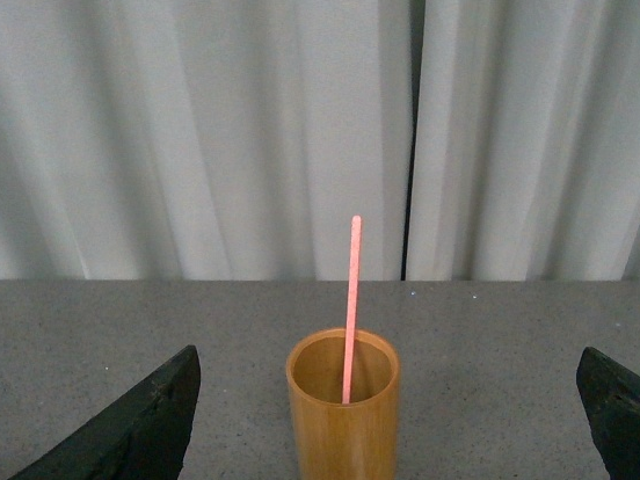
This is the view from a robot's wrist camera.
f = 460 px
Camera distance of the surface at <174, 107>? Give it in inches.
I'd estimate 21.3 in.
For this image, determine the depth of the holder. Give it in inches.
I'd estimate 11.8 in.
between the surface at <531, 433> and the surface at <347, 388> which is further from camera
The surface at <531, 433> is farther.
